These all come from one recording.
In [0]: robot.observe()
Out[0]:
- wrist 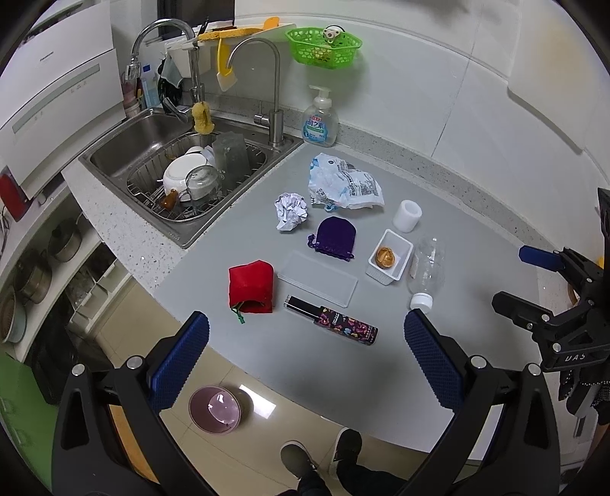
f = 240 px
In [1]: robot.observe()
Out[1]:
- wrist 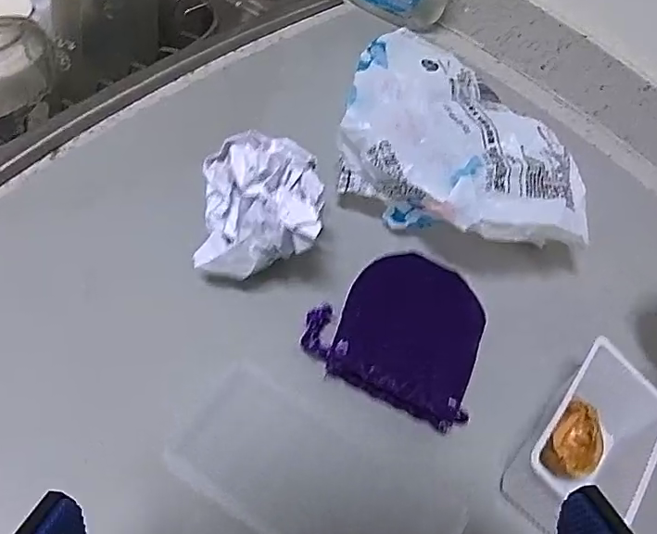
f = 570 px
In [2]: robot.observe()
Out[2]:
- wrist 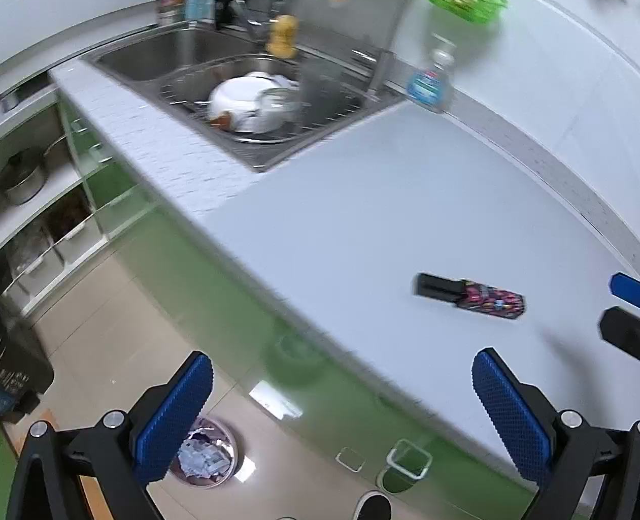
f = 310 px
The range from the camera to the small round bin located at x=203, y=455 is seventy centimetres.
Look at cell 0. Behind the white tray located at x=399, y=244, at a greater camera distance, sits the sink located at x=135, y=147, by thirty-five centimetres.
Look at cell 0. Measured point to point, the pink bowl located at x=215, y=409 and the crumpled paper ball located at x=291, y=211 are ninety-six centimetres apart.
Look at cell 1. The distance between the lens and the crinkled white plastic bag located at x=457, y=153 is twenty-six centimetres.
